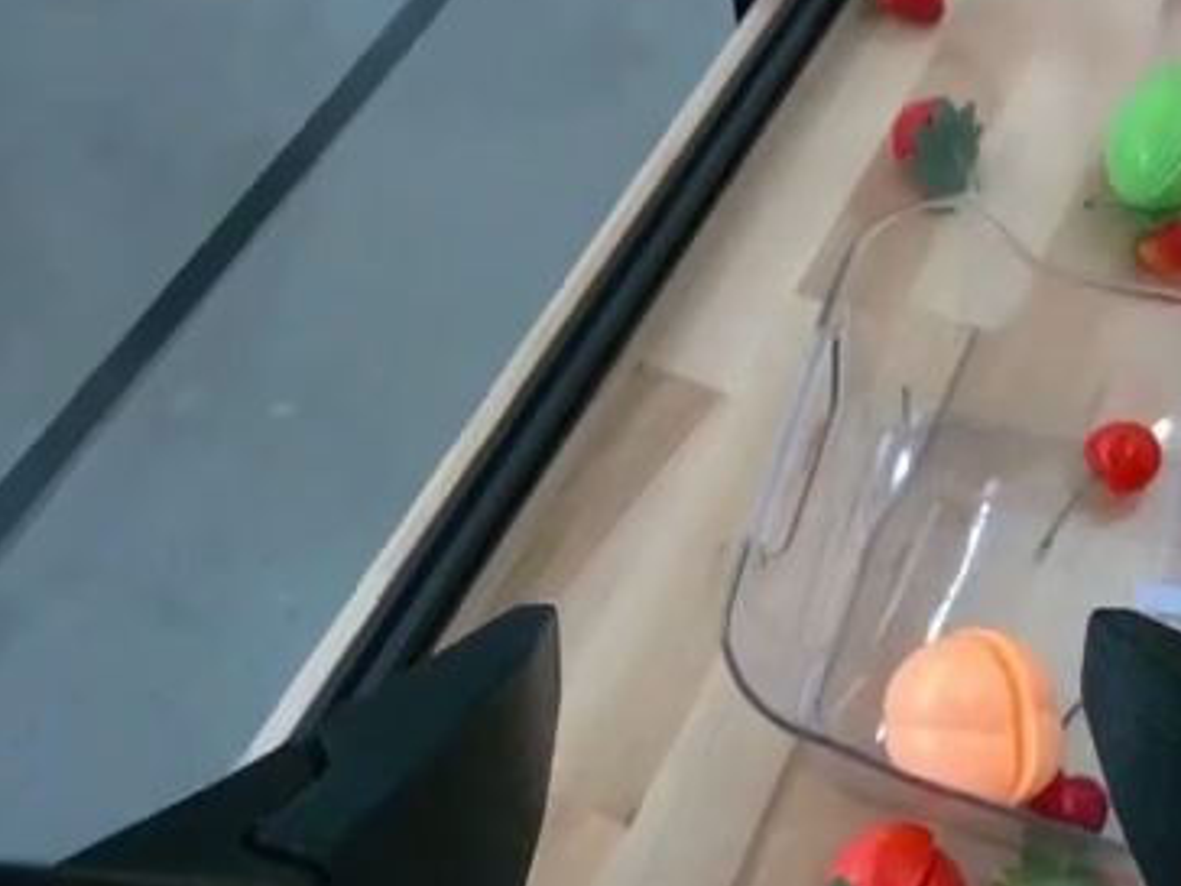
depth at the small red cherry at (x=1120, y=452) (cm) = 36.8
the peach-coloured fruit real width (cm) = 5.3
